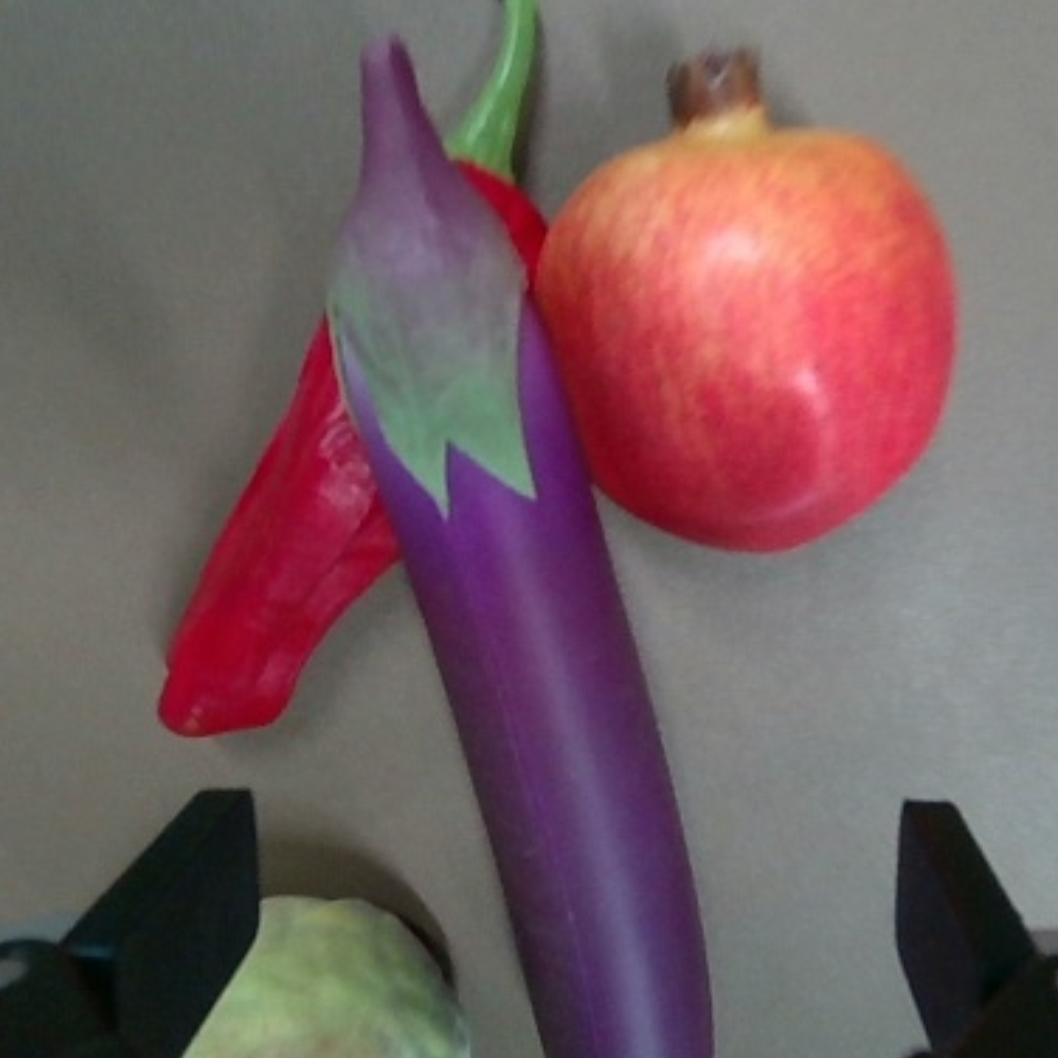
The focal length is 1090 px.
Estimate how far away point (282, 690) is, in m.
0.23
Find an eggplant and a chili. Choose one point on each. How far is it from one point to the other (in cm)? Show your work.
Eggplant: at (538, 696), depth ≈ 18.8 cm
Chili: at (291, 569), depth ≈ 21.1 cm
Offset in the image plane ≈ 5.4 cm
Depth offset = 21.1 - 18.8 = 2.3 cm
Total distance = √(offset in the image plane² + depth offset²) = √(5.4² + 2.3²) = 5.9 cm
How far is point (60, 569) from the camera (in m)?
0.24
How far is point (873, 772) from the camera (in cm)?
25.6
